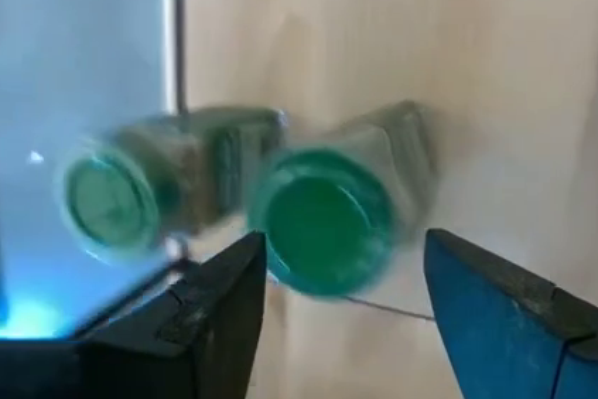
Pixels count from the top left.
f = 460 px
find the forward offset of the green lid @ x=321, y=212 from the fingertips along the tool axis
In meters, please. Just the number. 0.019
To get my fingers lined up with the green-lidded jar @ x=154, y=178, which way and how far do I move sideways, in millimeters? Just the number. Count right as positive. -57
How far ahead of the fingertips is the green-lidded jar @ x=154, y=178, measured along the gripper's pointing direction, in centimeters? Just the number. 3.7
